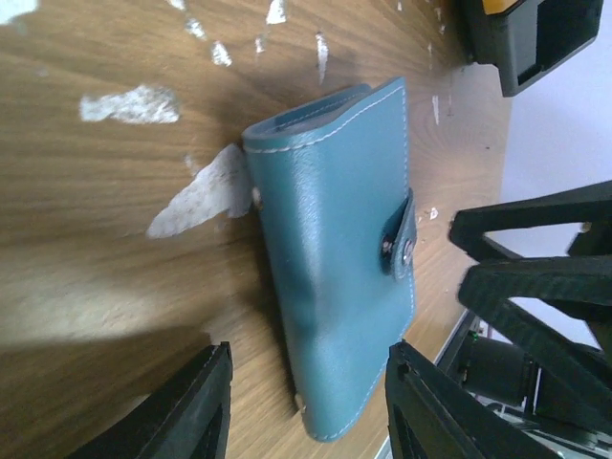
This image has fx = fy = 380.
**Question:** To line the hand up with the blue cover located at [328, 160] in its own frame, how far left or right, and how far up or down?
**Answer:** Right: 0.5 centimeters and up: 5.0 centimeters

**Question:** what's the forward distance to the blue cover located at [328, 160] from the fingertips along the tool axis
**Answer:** About 1.5 centimeters

